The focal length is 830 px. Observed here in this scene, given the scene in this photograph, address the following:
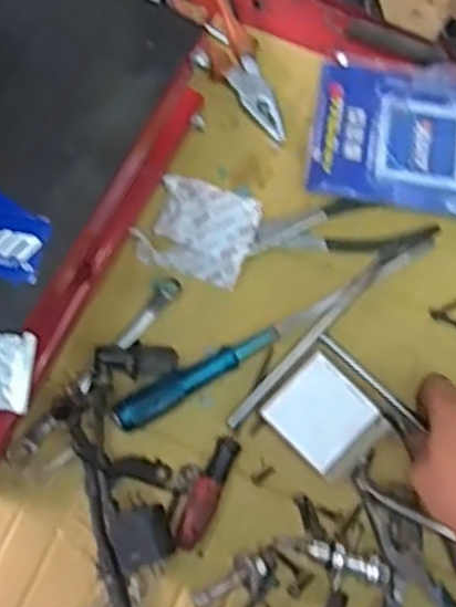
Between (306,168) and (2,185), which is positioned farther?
(306,168)

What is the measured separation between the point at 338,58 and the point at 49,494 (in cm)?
43.3

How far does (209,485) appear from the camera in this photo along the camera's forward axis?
642 millimetres

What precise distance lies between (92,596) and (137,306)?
8.85 inches

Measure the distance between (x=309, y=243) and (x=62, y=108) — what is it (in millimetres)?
243

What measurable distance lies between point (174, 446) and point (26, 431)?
11.7 cm

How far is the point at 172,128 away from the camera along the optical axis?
2.182 ft

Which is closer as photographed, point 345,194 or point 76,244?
point 76,244

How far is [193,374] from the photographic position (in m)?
0.655

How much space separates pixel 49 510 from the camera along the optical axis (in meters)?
0.653

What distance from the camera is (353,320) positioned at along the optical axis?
68.6 centimetres

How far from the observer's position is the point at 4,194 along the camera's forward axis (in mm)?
537

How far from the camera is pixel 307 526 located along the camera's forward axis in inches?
25.64

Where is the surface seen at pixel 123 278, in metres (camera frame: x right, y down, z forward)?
(-0.087, -0.022, 0.687)

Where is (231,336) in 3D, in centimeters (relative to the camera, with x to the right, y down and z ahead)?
(0.3, 2.6, 66.7)

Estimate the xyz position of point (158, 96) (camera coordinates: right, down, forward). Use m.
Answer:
(-0.046, -0.138, 0.543)

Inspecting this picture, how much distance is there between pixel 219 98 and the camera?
2.292ft

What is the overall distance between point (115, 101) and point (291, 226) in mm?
205

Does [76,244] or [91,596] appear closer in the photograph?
[76,244]

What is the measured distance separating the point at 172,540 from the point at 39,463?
0.389ft

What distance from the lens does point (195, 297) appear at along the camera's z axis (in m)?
0.675
